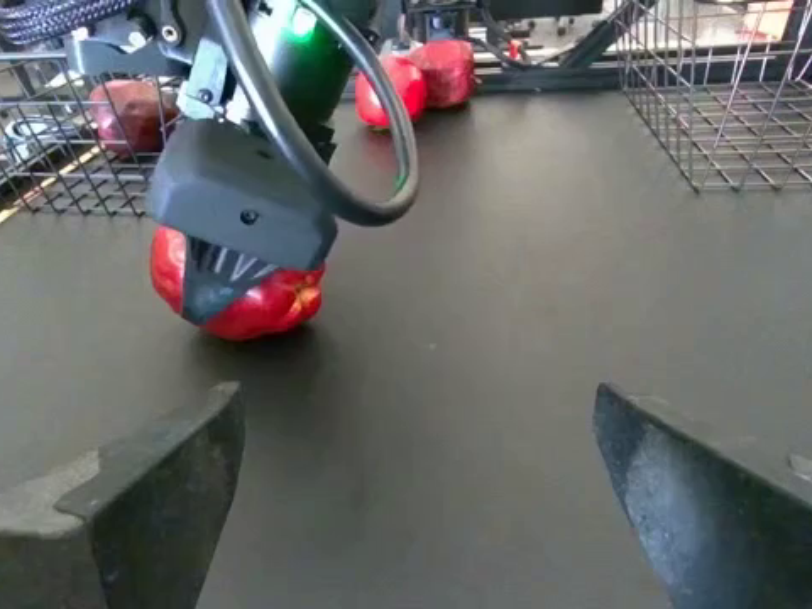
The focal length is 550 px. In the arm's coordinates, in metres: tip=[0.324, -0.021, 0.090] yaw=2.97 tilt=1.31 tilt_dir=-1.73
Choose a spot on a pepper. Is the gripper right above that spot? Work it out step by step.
Pepper: pixel (242, 301)
Where the gripper would land: below the picture
Gap right in the picture: about -0.077 m
Gap up in the picture: about 0.142 m
Picture right, in the arm's axes = (cos(yaw), sin(yaw)) = (cos(2.97), sin(2.97)) = (-0.985, 0.171)
Picture up, in the arm's axes = (-sin(yaw), cos(yaw)) = (-0.171, -0.985)
Move = gap right * picture right + gap up * picture up = -0.077 * (-0.985, 0.171) + 0.142 * (-0.171, -0.985) = (0.052, -0.153) m
New position = tip + move = (0.324, -0.021) + (0.052, -0.153) = (0.376, -0.174) m
Length of the move = sqrt(0.052^2 + (-0.153)^2) = 0.162 m
Lined up (within 0.02 m)? 0.162 >= 0.02, so no
